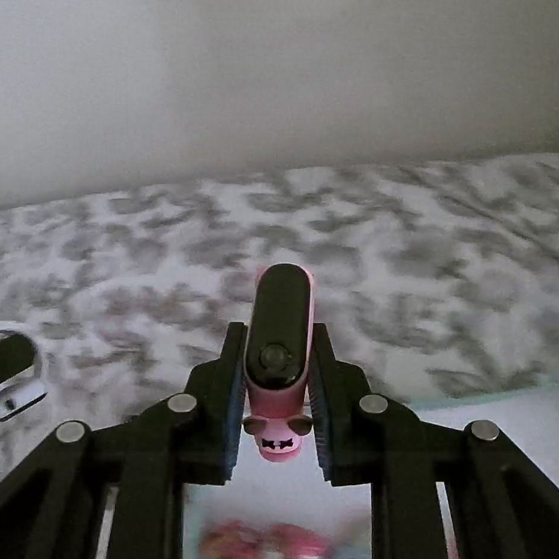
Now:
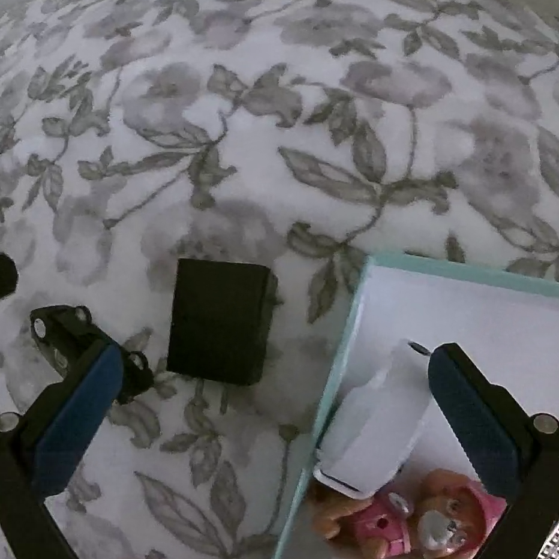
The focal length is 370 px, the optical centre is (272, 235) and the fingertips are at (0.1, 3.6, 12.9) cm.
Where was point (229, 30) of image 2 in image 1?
[151, 256]
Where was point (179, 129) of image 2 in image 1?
[125, 336]
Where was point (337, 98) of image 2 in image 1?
[211, 308]
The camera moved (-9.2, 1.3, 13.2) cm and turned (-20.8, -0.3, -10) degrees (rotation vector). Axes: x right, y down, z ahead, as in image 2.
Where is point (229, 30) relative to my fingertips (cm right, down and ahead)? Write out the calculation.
In image 1: (151, 256)
Lens distortion: significant, but it mostly cancels in the depth
With the camera's turn undone = (151, 256) rotated by (20.8, 0.3, 10) degrees = (157, 96)
Shift in x = 157 - 229 = -72 px
Pixels from centre = 157 - 272 = -115 px
Depth = (focal length * move right - pixels from centre * move ahead) / shift = (370 * (-9.2) - (-115) * 13.2) / (-72) = (-3404 - (-1518)) / (-72) = -1886 / (-72) = 26.2 cm
Right of the camera ~ -3.5 cm
Down from the camera ~ -16.5 cm
Offset = (right, down, depth) - fingertips = (-3.5, -16.5, 26.2) - (0.1, 3.6, 12.9) = (-3.6, -20.1, 13.3) cm
Would the fingertips close on that exact spot? no
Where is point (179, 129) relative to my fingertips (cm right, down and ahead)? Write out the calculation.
In image 1: (125, 336)
Lens distortion: too large to triangulate
Estimated depth ~ 21.9 cm
Right of the camera ~ -5.9 cm
Down from the camera ~ -6.6 cm
Offset = (right, down, depth) - fingertips = (-5.9, -6.6, 21.9) - (0.1, 3.6, 12.9) = (-6.0, -10.2, 9.0) cm
Would the fingertips close on that exact spot? no
